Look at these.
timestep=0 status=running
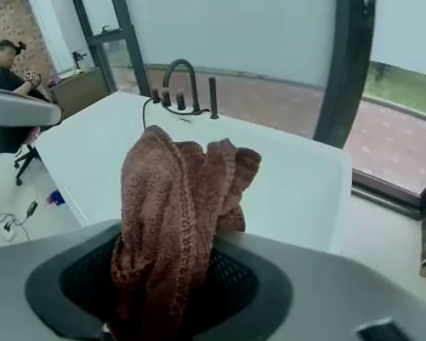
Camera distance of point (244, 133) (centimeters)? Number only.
73
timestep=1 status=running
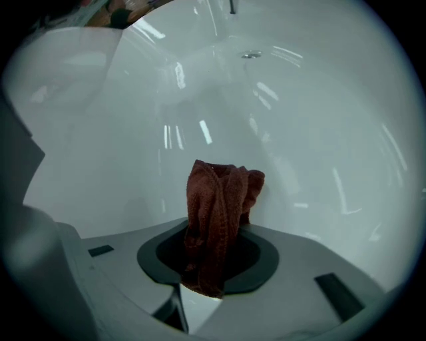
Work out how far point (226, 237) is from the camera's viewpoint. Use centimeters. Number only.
7
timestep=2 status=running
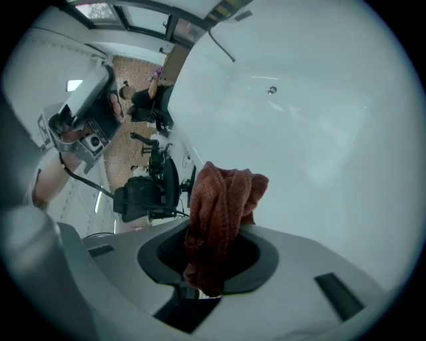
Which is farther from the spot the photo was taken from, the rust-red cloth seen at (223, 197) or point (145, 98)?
point (145, 98)
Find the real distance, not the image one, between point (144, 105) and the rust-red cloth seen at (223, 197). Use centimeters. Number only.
174
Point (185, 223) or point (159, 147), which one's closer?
point (185, 223)
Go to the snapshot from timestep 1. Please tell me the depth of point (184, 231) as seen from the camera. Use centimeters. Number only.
8
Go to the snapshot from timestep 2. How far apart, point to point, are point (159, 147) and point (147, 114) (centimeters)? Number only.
152
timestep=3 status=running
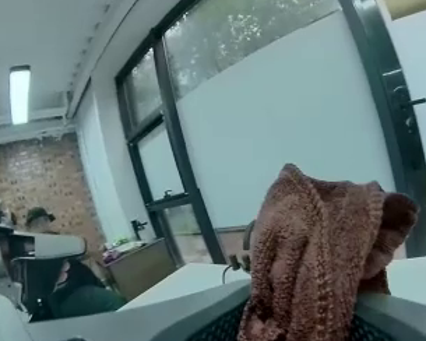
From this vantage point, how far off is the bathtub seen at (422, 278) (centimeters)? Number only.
39
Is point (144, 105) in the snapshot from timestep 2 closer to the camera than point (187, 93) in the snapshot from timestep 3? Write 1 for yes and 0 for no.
1
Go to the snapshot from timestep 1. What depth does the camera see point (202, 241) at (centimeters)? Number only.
7
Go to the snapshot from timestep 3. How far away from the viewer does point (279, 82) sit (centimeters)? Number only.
116
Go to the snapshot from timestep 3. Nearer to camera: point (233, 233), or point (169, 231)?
point (233, 233)
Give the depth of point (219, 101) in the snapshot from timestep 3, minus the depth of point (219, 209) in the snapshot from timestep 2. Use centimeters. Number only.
142
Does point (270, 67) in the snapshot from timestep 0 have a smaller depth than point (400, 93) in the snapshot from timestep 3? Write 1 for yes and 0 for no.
0
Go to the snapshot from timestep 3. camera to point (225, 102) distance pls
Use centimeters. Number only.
146
